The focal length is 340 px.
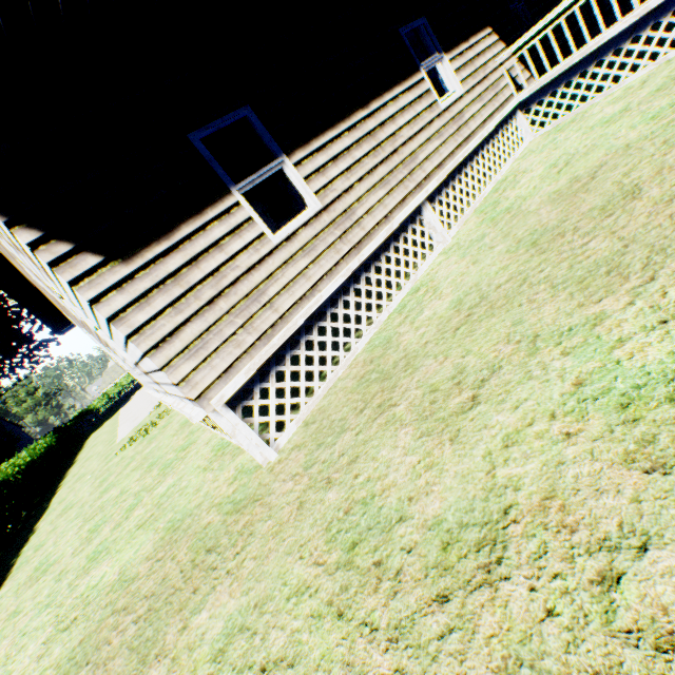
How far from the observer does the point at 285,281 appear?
4.53 metres

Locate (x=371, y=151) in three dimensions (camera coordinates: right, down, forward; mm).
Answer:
(572, -3107, 5633)

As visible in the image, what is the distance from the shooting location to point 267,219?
15430 millimetres

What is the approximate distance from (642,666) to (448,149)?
7.53 meters

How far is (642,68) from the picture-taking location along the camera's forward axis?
23.9 feet

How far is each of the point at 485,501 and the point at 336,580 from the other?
3.72 feet

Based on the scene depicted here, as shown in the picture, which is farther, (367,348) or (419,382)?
(367,348)

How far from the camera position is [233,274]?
4.16m

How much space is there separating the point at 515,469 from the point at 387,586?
104cm

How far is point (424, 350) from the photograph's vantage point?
12.8ft

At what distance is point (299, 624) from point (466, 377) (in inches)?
88.4

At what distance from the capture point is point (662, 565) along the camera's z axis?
136cm

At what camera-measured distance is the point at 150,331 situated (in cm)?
362

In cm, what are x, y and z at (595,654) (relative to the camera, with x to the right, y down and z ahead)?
(99, 121, 129)

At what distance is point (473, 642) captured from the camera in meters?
1.56

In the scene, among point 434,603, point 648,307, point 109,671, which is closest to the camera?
point 434,603

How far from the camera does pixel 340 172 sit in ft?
17.1

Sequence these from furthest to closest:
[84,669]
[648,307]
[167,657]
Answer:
[84,669] > [167,657] > [648,307]

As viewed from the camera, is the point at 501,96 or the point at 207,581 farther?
the point at 501,96

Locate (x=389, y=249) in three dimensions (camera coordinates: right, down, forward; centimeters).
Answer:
(89, -150, 575)

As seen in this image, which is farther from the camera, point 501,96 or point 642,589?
point 501,96

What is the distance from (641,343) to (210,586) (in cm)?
395

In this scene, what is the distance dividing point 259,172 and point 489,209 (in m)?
4.43
